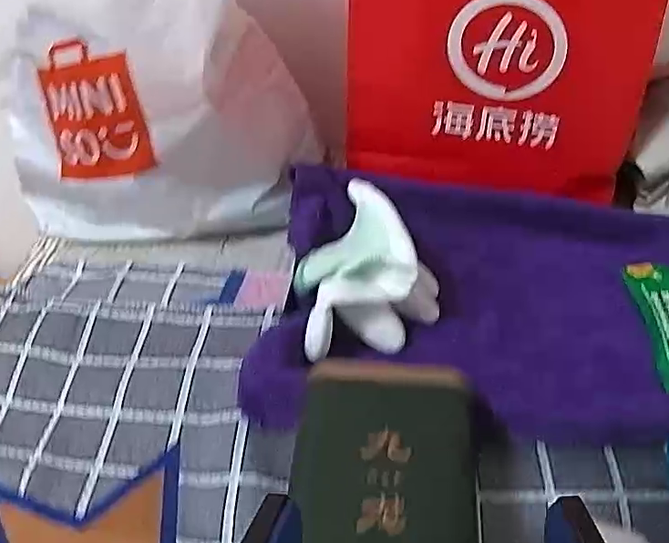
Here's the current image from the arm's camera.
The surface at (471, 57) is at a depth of 377 mm.
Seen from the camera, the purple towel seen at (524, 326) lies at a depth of 360 mm.
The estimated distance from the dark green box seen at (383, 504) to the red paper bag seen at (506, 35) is 320 mm.
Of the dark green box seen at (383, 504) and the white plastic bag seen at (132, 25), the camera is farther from the white plastic bag.
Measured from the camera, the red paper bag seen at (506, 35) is 361 mm away.
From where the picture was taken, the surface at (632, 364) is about 333 mm away.
